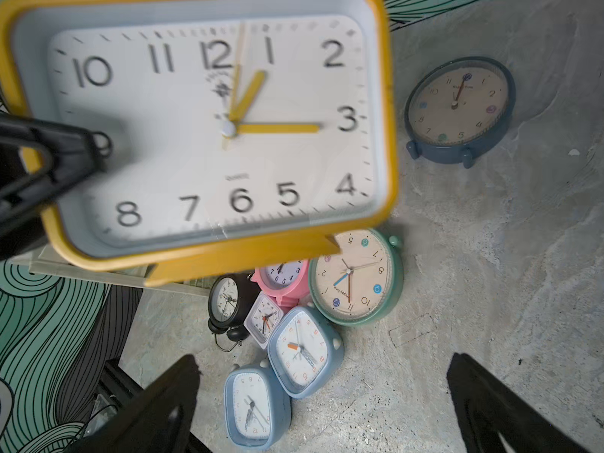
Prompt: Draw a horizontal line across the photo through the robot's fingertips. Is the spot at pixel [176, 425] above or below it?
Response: below

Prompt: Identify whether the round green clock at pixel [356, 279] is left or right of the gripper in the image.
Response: right

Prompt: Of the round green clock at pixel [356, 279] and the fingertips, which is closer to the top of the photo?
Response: the round green clock at pixel [356, 279]

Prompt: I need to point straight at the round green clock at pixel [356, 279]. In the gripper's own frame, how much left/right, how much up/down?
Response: 4.7cm to the right / 12.0cm down

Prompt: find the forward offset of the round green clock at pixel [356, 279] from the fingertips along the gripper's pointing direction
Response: about 20.4cm

